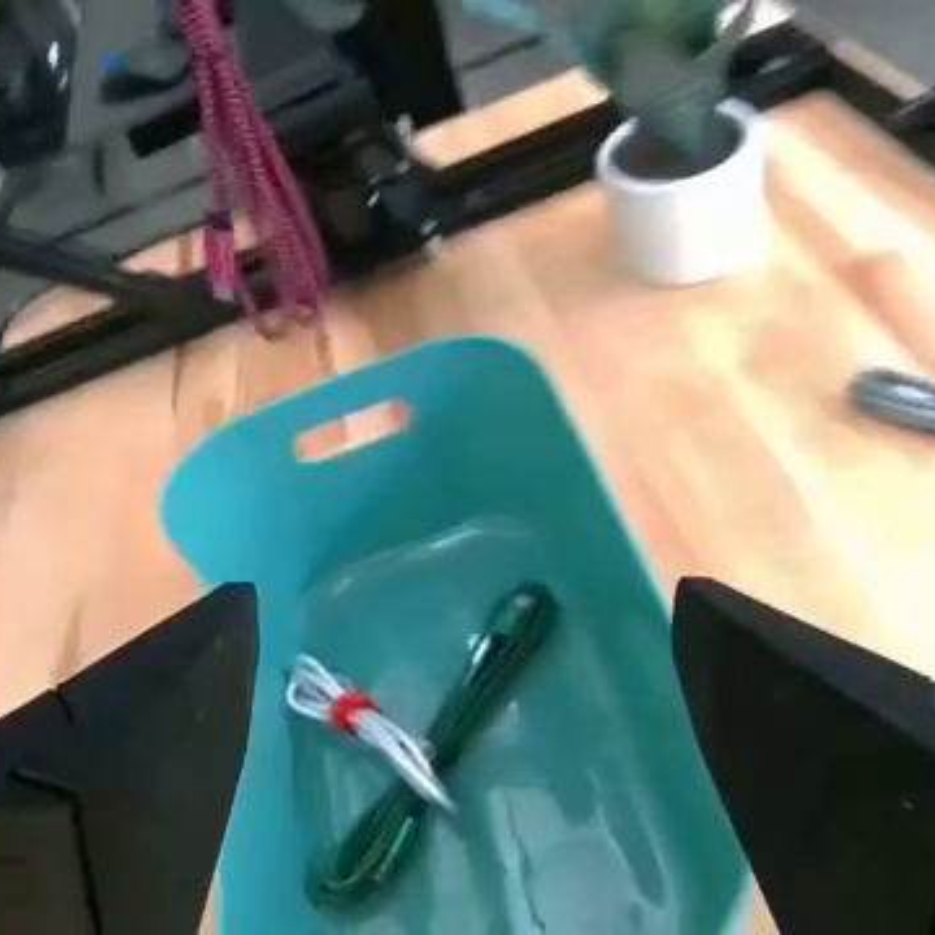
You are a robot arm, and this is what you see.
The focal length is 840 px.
Q1. Are my finger tips less than 20 cm off from the teal plastic bin seen at [383, 536]?
A. Yes
B. No
A1. B. No

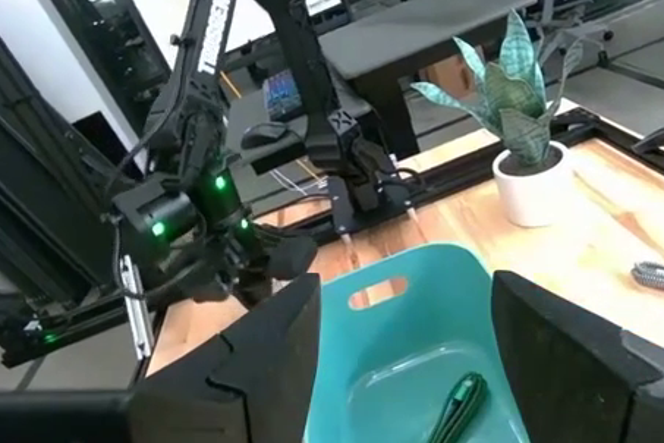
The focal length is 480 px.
Q2. Are my finger tips less than 60 cm off from the teal plastic bin seen at [402, 346]?
A. No
B. Yes
A2. B. Yes

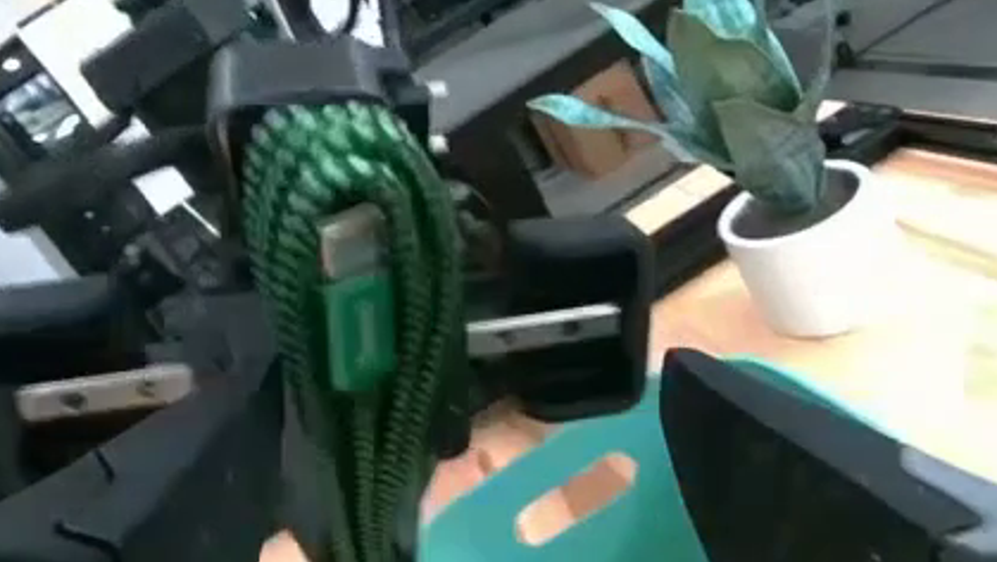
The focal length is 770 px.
Q3. Are my finger tips less than 70 cm off from the green plant seen at [734, 101]?
A. No
B. Yes
A3. B. Yes

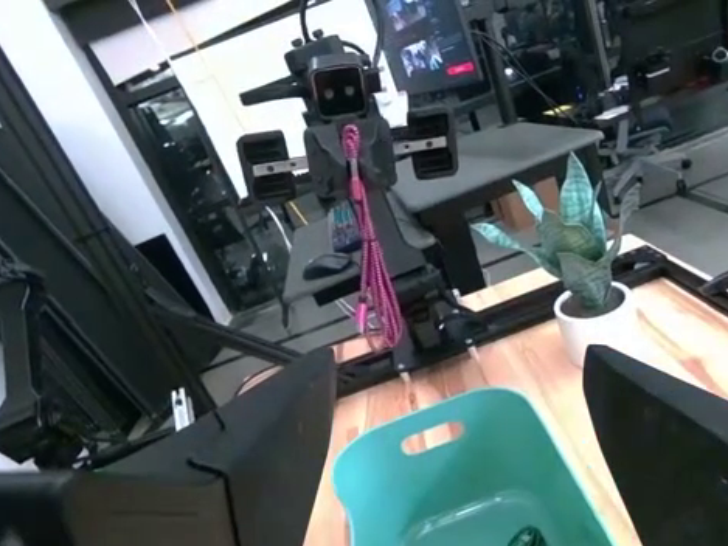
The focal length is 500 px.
Q4. Are my finger tips less than 100 cm off from the teal plastic bin seen at [441, 503]?
A. No
B. Yes
A4. B. Yes

